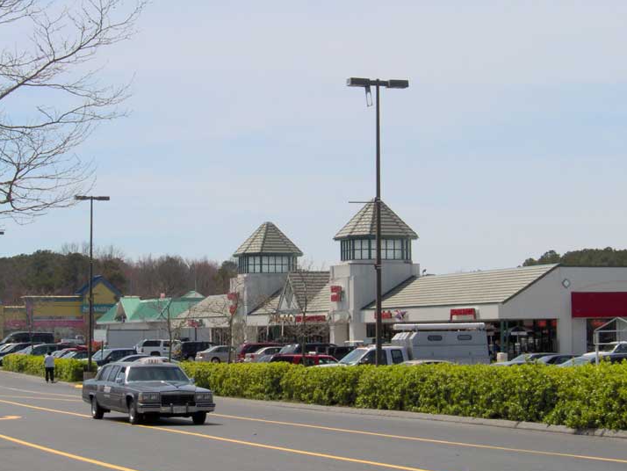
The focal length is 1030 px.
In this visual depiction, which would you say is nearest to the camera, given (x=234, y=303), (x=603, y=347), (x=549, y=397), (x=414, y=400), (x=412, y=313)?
(x=549, y=397)

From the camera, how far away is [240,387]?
3703cm

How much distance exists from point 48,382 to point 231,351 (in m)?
10.7

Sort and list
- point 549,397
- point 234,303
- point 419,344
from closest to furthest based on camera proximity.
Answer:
point 549,397
point 419,344
point 234,303

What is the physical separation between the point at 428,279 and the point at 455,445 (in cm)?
4767

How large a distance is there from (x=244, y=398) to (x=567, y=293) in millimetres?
24911

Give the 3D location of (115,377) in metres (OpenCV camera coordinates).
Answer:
(-4.99, 3.57, 26.07)

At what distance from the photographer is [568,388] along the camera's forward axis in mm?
21681

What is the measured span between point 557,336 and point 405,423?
106ft

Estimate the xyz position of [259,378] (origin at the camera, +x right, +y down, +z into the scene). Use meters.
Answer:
(-1.85, 4.90, 35.49)

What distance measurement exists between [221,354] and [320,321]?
969 centimetres

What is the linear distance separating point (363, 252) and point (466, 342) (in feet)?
102

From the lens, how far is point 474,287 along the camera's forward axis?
194 ft

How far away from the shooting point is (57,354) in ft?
226

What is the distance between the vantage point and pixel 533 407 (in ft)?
75.1

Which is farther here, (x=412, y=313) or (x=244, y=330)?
(x=244, y=330)

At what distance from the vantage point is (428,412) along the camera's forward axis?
26466 mm

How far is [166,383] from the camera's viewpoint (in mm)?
25109

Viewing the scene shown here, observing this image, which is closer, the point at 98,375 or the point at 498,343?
the point at 98,375

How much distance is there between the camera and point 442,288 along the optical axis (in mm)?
62507

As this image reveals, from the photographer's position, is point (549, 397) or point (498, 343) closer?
point (549, 397)

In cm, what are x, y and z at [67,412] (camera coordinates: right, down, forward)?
(-721, 518, 3034)

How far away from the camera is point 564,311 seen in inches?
2177
